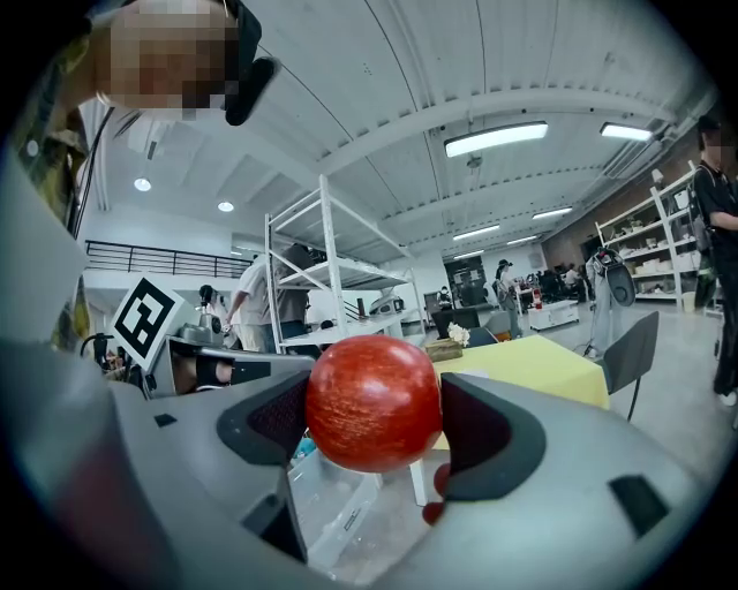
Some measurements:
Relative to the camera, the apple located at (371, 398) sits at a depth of 2.4 in.
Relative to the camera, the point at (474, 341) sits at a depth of 48.9 in.
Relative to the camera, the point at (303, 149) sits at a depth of 59.6 in.
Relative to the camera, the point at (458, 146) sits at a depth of 53.8 in.
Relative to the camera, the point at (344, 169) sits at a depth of 78.3 in.
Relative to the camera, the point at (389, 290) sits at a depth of 113.1 in.
